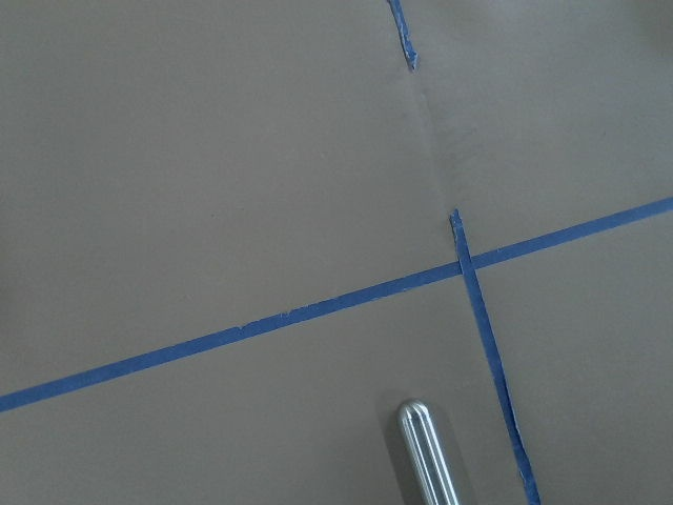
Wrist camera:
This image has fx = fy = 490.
(1) So how far away from us is point (297, 219) in this picture? In centimetres, please. Leave out the unit.
Solution: 33.9
(2) So how far away from us is point (140, 87) in this picture? In centimetres, please. Leave out the unit.
Solution: 33.0
(3) So how far away from us is point (141, 152) in this picture? In centimetres, please. Leave out the unit.
Solution: 32.8
(4) So how far away from us is point (449, 329) in this picture? In centimetres, please. Leave out the unit.
Solution: 35.0
